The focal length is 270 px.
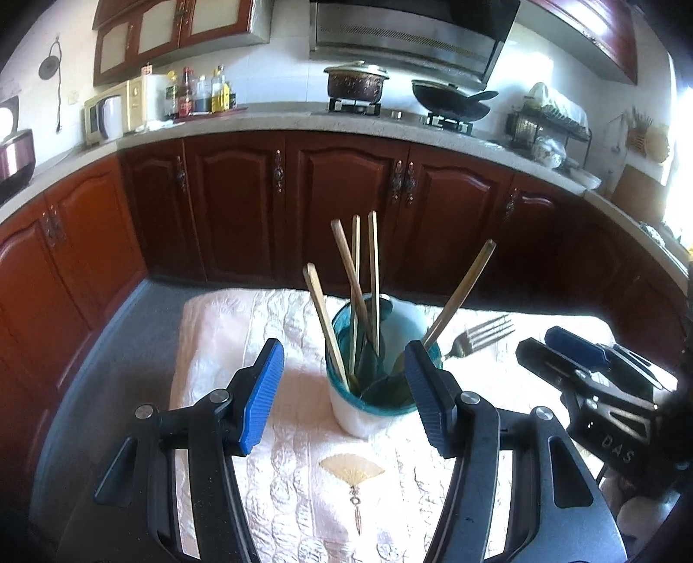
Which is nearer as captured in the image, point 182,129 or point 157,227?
point 182,129

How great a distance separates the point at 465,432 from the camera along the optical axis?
6.7cm

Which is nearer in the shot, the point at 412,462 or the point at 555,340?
the point at 555,340

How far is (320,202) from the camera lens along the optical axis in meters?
0.902

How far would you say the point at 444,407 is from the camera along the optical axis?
0.247 feet

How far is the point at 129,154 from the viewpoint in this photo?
2.473 ft

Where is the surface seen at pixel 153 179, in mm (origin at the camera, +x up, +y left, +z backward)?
(427, 776, -834)

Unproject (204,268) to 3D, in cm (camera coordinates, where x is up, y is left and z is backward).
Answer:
(6.7, 63.8, -111.3)

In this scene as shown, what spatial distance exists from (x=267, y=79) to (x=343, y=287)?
3.758 feet

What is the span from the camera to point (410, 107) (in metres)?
1.110

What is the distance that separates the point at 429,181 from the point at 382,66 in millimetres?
746

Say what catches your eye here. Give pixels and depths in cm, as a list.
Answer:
- metal fork (481, 335): 20.8 cm
- wok (450, 101): 76.8 cm
- pot (355, 82): 76.3 cm
- pale quilted cloth (282, 497): 21.5 cm

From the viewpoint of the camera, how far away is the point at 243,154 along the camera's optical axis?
0.795 meters

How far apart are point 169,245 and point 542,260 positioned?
5.601ft

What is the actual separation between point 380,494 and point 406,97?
58.14 inches

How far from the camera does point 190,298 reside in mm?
1170

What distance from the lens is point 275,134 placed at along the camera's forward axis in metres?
0.753

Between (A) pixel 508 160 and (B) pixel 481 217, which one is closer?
(A) pixel 508 160
